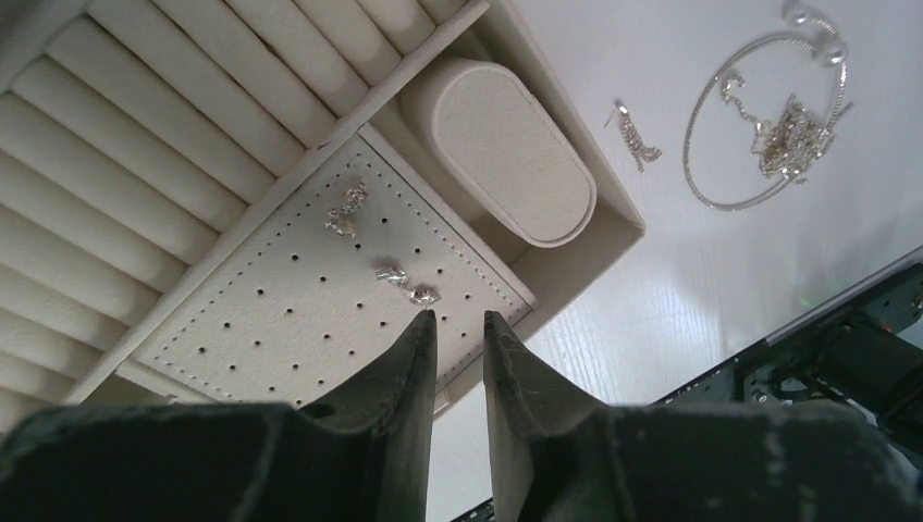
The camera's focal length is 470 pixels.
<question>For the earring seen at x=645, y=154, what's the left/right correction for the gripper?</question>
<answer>Right 10.6 cm</answer>
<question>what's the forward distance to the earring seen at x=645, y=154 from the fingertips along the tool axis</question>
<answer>Around 13.5 cm</answer>
